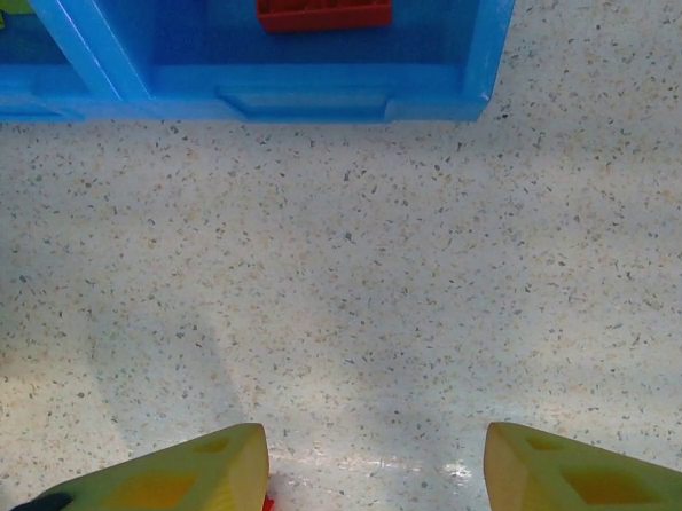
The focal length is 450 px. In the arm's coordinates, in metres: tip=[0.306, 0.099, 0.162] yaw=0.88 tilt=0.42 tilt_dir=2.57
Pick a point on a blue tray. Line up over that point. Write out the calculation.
Blue tray: at (151, 57)
Spot straight below the gripper: (388, 332)
Offset right in the picture: about -0.096 m
Offset up in the picture: about 0.124 m
Picture right, in the arm's axes = (cos(yaw), sin(yaw)) = (cos(0.88), sin(0.88)) = (0.637, 0.771)
Picture up, in the arm's axes = (-sin(yaw), cos(yaw)) = (-0.771, 0.637)
Move = offset right * picture right + offset up * picture up = -0.096 * (0.637, 0.771) + 0.124 * (-0.771, 0.637) = (-0.157, 0.005) m
Target = tip + move = (0.306, 0.099) + (-0.157, 0.005) = (0.149, 0.104) m
Distance to move = sqrt((-0.157)^2 + 0.005^2) = 0.157 m
Lined up already (within 0.02 m)? 0.157 >= 0.02, so no
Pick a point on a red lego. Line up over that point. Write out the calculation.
Red lego: at (281, 22)
Spot straight below the gripper: (388, 332)
Offset right in the picture: about -0.050 m
Offset up in the picture: about 0.155 m
Picture right, in the arm's axes = (cos(yaw), sin(yaw)) = (cos(0.88), sin(0.88)) = (0.637, 0.771)
Picture up, in the arm's axes = (-sin(yaw), cos(yaw)) = (-0.771, 0.637)
Move = offset right * picture right + offset up * picture up = -0.050 * (0.637, 0.771) + 0.155 * (-0.771, 0.637) = (-0.151, 0.060) m
Target = tip + move = (0.306, 0.099) + (-0.151, 0.060) = (0.155, 0.159) m
Distance to move = sqrt((-0.151)^2 + 0.060^2) = 0.162 m
Lined up already (within 0.02 m)? 0.162 >= 0.02, so no
